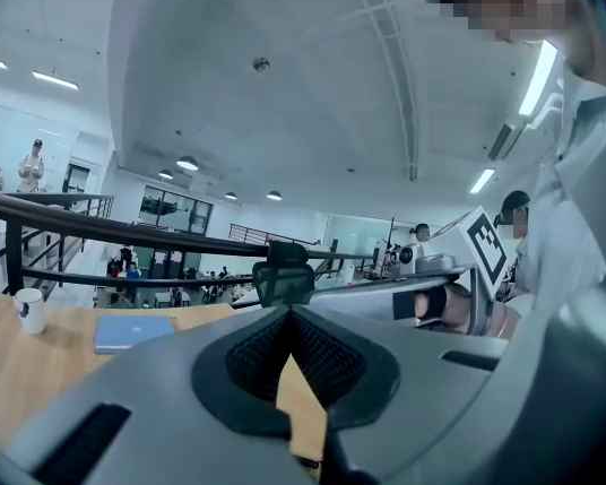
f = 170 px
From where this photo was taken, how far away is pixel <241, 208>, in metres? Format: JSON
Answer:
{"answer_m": 6.45}
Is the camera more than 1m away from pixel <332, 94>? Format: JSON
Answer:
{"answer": true}
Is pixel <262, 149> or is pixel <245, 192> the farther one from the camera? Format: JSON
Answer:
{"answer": "pixel <245, 192>"}
